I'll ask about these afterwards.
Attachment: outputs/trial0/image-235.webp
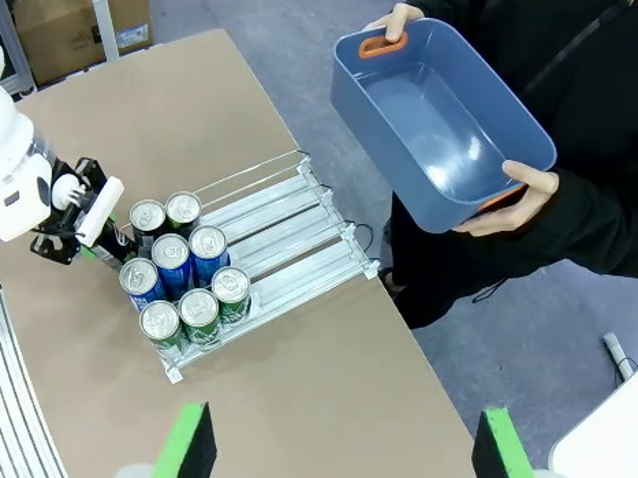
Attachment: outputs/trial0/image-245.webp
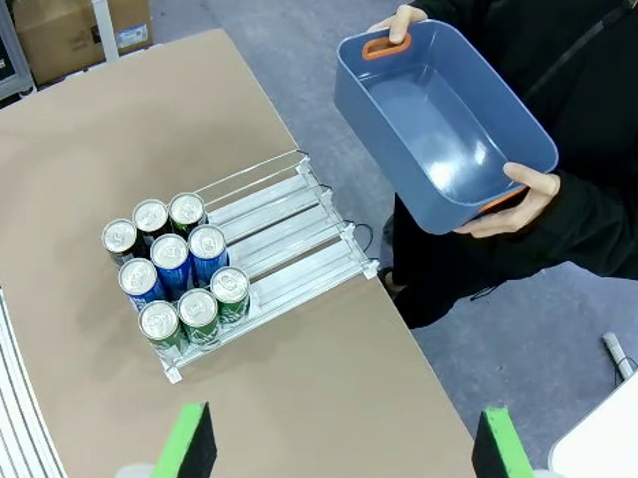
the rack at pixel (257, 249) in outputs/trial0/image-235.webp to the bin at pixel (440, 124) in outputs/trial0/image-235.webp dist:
1 foot
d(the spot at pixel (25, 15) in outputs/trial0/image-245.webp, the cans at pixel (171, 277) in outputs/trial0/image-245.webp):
6 feet
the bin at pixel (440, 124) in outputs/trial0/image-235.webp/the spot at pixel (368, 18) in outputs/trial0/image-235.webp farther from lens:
the spot at pixel (368, 18) in outputs/trial0/image-235.webp
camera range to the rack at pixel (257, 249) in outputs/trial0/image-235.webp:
3 feet
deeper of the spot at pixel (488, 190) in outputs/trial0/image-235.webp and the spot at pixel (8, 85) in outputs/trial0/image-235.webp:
the spot at pixel (8, 85) in outputs/trial0/image-235.webp
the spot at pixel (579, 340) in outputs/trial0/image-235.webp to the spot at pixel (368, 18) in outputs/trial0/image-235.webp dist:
6 feet
